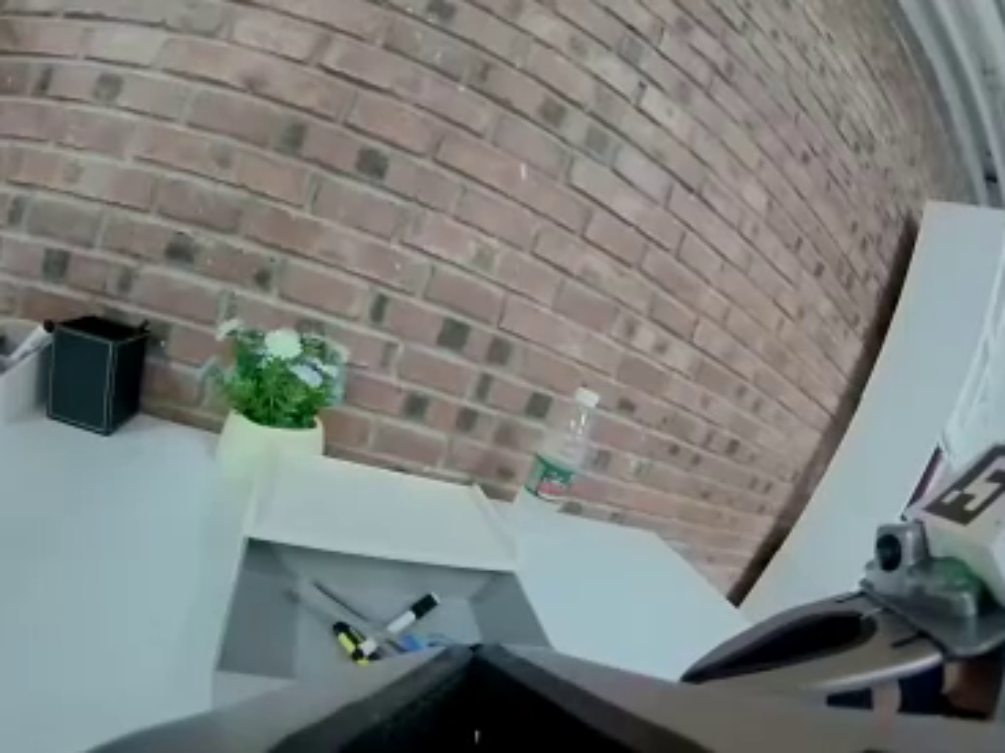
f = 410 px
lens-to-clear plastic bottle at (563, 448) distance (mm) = 568
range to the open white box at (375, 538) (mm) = 327
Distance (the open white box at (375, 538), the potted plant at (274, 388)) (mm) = 215
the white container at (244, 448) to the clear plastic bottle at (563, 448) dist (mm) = 409
